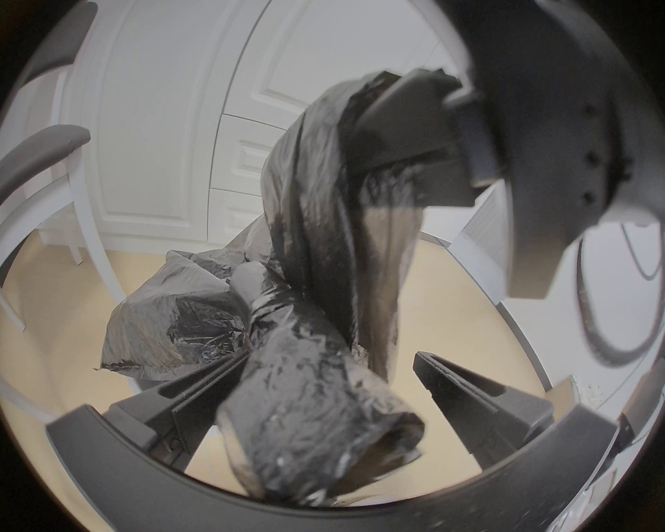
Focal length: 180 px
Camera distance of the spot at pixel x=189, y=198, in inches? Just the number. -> 14.9
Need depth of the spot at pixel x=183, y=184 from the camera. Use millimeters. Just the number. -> 345
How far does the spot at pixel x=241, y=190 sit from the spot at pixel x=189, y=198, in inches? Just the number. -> 5.6
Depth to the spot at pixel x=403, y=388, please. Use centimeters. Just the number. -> 49.1
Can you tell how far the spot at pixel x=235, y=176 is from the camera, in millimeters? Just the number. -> 386
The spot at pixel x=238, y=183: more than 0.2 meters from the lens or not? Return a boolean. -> true
